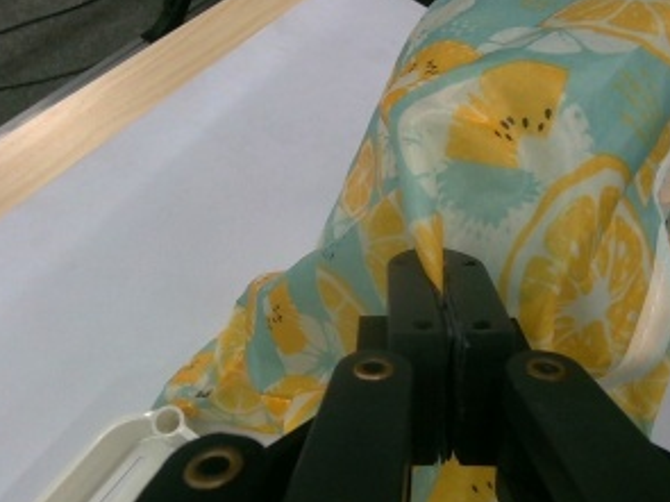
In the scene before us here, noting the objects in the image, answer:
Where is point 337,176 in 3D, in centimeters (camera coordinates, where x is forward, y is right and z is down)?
(39.9, 0.3, -6.0)

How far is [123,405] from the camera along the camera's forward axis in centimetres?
30.7

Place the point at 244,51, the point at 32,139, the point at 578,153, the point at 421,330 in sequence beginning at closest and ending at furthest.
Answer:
the point at 421,330 < the point at 578,153 < the point at 32,139 < the point at 244,51

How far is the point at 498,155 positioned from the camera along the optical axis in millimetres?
108

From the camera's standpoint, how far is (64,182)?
0.374 m

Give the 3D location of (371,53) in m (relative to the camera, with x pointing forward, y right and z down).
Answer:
(0.467, 0.035, -0.187)

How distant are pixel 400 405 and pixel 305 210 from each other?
0.324 m

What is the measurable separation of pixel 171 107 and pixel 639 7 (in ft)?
1.198

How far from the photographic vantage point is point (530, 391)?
63mm

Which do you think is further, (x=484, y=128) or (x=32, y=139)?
(x=32, y=139)

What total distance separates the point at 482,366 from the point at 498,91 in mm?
66

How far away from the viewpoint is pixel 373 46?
47.1cm

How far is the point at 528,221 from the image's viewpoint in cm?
10.5

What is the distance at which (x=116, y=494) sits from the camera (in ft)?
0.930

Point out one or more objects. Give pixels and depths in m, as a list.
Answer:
- cloth (537, 157): 0.105 m

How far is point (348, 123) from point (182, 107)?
0.135 meters

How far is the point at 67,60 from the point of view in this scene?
1262mm

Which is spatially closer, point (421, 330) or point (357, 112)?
point (421, 330)
